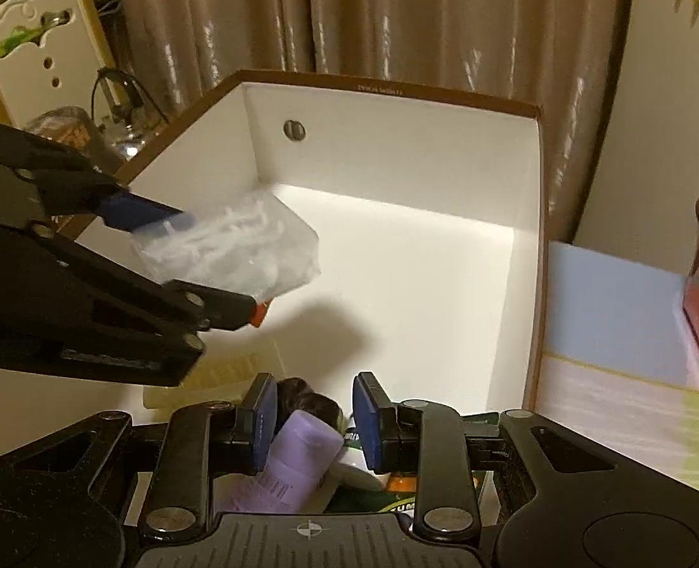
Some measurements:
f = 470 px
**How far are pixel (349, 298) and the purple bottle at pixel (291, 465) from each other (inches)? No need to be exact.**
Approx. 6 inches

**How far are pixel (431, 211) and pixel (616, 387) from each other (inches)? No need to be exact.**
Approx. 8 inches

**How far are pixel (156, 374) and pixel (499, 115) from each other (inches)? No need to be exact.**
Approx. 11 inches

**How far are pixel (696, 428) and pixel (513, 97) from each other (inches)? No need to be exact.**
Approx. 41 inches

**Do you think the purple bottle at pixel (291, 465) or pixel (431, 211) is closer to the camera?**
The purple bottle at pixel (291, 465)

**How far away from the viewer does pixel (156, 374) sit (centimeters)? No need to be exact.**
Approx. 14 centimeters

